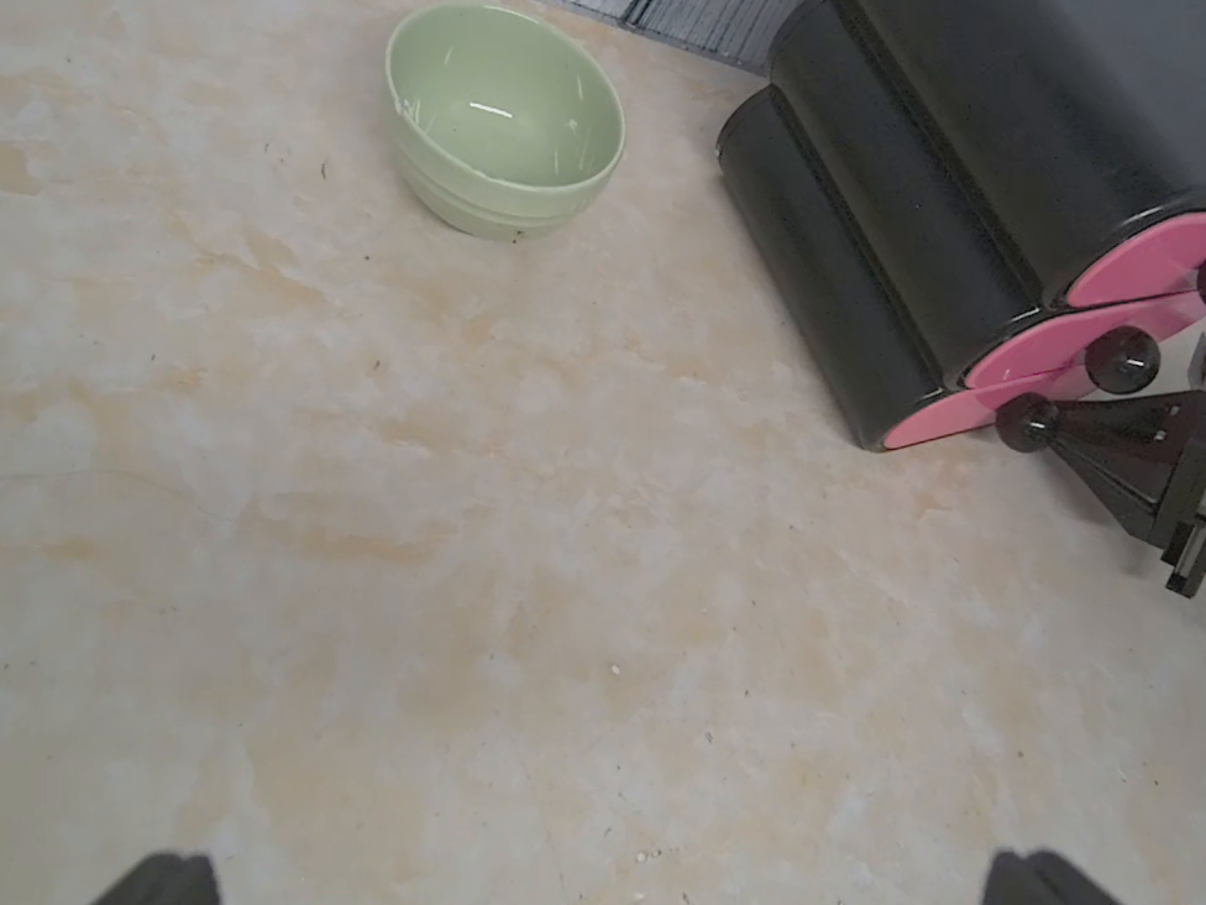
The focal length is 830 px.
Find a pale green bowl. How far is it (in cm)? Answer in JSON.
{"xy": [503, 100], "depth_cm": 41.1}
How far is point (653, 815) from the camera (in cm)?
30.4
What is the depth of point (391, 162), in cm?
40.8
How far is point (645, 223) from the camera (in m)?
0.450
